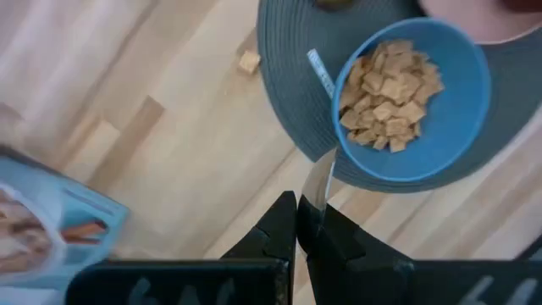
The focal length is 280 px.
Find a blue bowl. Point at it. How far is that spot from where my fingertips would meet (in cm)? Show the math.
Where the fingertips would meet: pixel (298, 203), depth ≈ 11.0 cm
Blue bowl: pixel (458, 106), depth ≈ 28.4 cm
Forward = object depth − fingertip depth = 28.4 − 11.0 = 17.4 cm
Right of the fingertips ≈ 18.3 cm
Down from the fingertips ≈ -7.0 cm
Distance = √(forward² + right² + down²) = √(17.4² + 18.3² + (-7.0)²) = 26.2 cm
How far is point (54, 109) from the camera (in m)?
0.295
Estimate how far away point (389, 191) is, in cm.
35.9
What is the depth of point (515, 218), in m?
0.391
